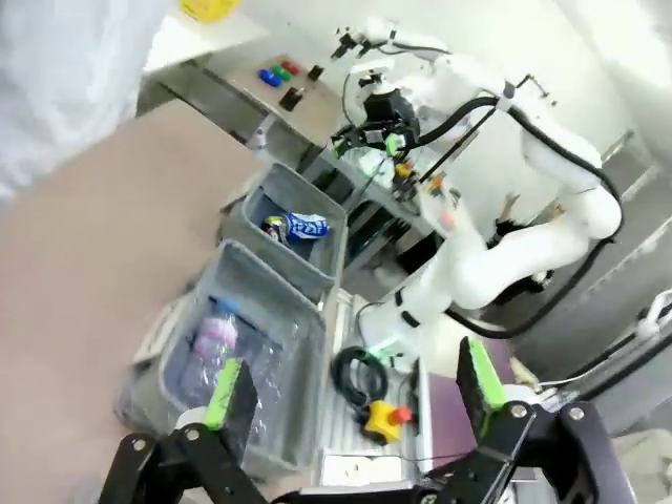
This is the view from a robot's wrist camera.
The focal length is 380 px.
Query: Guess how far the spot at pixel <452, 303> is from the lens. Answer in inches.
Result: 36.6
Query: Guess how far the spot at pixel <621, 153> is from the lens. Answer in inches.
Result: 127.6
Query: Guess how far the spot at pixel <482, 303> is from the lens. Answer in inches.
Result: 33.0
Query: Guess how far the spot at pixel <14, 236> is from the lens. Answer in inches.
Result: 15.0
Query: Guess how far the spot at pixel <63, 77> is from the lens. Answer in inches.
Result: 16.5
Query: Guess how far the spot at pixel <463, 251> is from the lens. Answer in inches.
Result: 34.1
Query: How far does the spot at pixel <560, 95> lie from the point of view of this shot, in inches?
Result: 123.3
